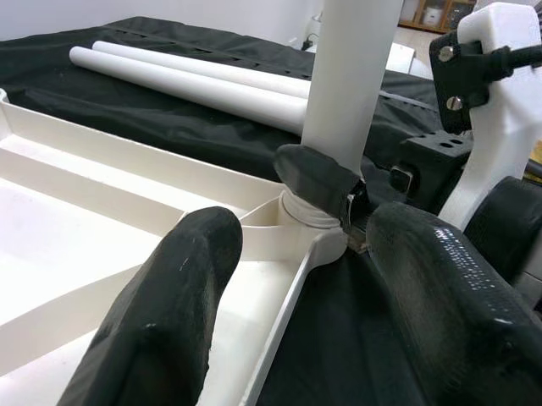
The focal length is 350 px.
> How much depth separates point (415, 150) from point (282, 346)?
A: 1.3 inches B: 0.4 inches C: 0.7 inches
A
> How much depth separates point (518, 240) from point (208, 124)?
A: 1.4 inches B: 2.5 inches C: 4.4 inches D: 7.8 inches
D
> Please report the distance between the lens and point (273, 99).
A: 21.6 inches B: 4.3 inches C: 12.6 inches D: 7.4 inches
C
